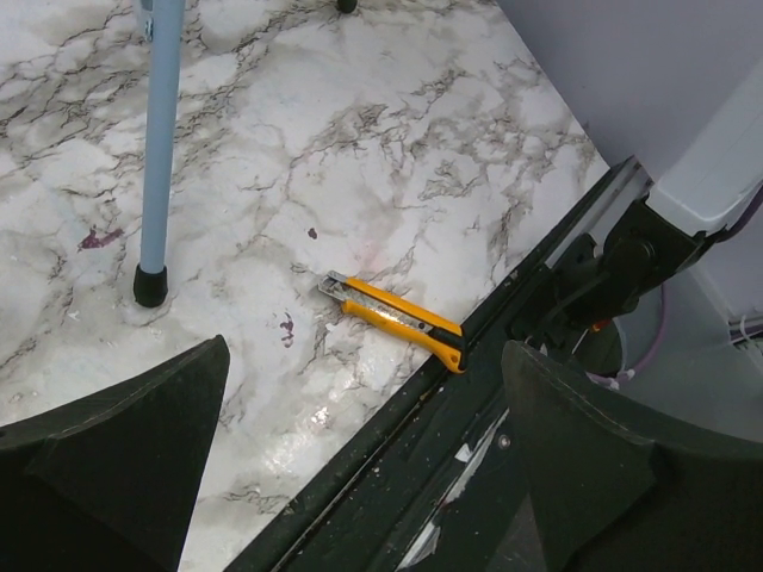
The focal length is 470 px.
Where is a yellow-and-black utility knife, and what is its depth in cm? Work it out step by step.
Pixel: (401, 318)
Edges: (324, 276), (465, 354)
Apparent size = sqrt((465 - 324)^2 + (354 - 276)^2) = 161 px
Actual size ≈ 13.5 cm
Depth = focal length * actual size / apparent size = 470 * 13.5 / 161 = 39.4 cm
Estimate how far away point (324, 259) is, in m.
0.372
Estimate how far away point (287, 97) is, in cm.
40.0
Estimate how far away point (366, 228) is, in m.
0.402
